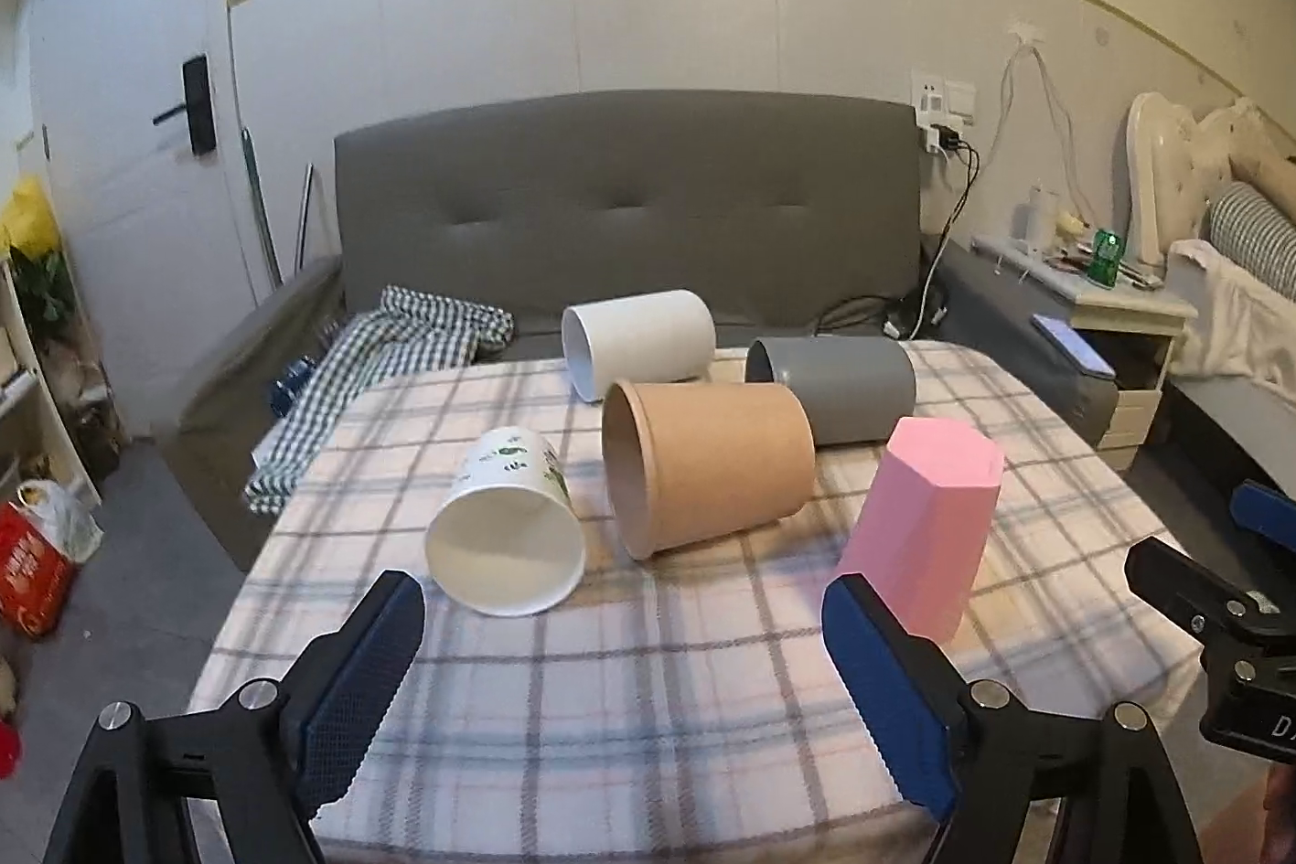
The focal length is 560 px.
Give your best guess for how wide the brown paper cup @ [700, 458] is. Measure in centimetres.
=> 7 centimetres
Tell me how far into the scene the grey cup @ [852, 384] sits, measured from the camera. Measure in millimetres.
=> 316 millimetres
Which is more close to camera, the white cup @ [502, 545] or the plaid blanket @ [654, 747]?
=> the plaid blanket
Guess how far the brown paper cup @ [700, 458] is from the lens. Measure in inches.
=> 9 inches
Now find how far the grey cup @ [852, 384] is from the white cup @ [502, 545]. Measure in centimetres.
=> 22 centimetres
